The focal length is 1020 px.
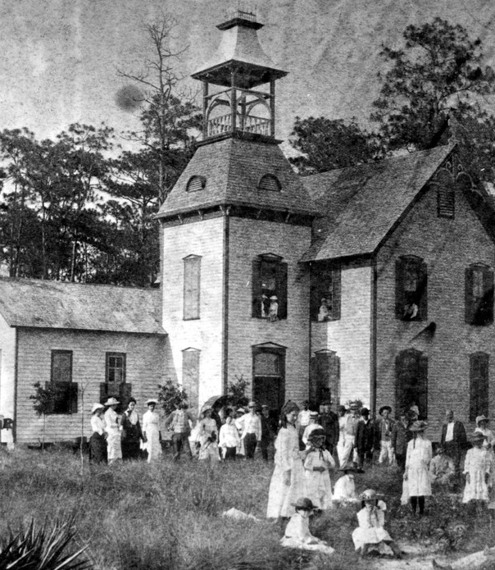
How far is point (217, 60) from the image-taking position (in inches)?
1253

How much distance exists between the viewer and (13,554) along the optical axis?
22.8 feet

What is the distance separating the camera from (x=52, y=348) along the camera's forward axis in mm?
29259

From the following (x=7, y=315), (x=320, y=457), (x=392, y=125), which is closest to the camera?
(x=320, y=457)

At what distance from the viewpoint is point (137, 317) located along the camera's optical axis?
31.4 meters

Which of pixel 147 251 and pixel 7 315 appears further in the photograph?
pixel 147 251

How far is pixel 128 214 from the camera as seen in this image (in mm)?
49637

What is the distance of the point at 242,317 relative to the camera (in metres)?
29.8

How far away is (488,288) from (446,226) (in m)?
2.52

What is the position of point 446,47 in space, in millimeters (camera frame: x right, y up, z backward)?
(8354, 9957, -42772)

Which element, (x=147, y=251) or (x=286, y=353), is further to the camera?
(x=147, y=251)

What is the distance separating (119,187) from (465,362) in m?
23.3

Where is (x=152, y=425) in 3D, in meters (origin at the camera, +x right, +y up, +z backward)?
(-2.15, -3.18, -23.02)

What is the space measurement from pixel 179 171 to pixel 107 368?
51.5ft

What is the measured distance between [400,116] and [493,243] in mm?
12355

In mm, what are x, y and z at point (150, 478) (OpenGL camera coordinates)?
(-1819, -3622, -18993)

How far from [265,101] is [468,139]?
11605 mm

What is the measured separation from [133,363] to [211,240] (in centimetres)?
442

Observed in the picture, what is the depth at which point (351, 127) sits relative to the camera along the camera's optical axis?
44.5 m

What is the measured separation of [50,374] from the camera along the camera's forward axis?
29162mm

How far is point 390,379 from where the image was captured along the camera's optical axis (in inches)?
1137

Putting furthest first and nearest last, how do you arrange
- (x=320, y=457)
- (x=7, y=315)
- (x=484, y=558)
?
(x=7, y=315), (x=320, y=457), (x=484, y=558)

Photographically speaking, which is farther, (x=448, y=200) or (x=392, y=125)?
(x=392, y=125)
